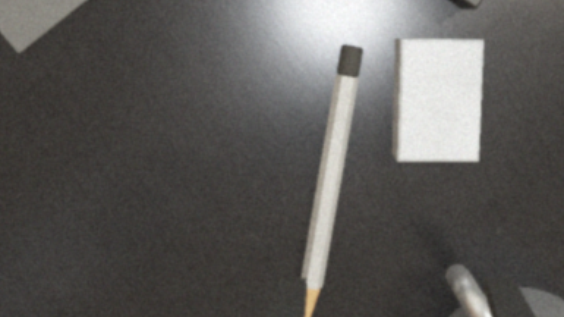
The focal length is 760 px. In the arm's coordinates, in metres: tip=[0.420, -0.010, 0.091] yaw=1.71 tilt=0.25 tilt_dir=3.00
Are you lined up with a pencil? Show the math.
Pencil: at (331, 170)
Going straight down, the gripper lands at: (342, 145)
Offset right in the image ≈ -0.005 m
Offset up in the image ≈ -0.011 m
Image right, in the arm's axes = (cos(yaw), sin(yaw)) = (cos(1.71), sin(1.71)) = (-0.139, 0.990)
Image up, in the arm's axes = (-sin(yaw), cos(yaw)) = (-0.990, -0.139)
Move = offset right · image right + offset up · image up = -0.005 · (-0.139, 0.990) + (-0.011) · (-0.990, -0.139) = (0.012, -0.003) m
Target = tip + move = (0.420, -0.010) + (0.012, -0.003) = (0.432, -0.013) m
Length of the move = √(0.012² + (-0.003)²) = 0.012 m
Lined up (within 0.02 m)? 0.012 < 0.02, so yes
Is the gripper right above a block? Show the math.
Block: at (437, 99)
Going straight down, the gripper lands at: (342, 145)
Offset right in the image ≈ 0.042 m
Offset up in the image ≈ 0.022 m
Image right, in the arm's axes = (cos(yaw), sin(yaw)) = (cos(1.71), sin(1.71)) = (-0.139, 0.990)
Image up, in the arm's axes = (-sin(yaw), cos(yaw)) = (-0.990, -0.139)
Move = offset right · image right + offset up · image up = 0.042 · (-0.139, 0.990) + 0.022 · (-0.990, -0.139) = (-0.028, 0.039) m
Target = tip + move = (0.420, -0.010) + (-0.028, 0.039) = (0.392, 0.029) m
Length of the move = √((-0.028)² + 0.039²) = 0.048 m
Lined up (within 0.02 m)? 0.048 ≥ 0.02, so no
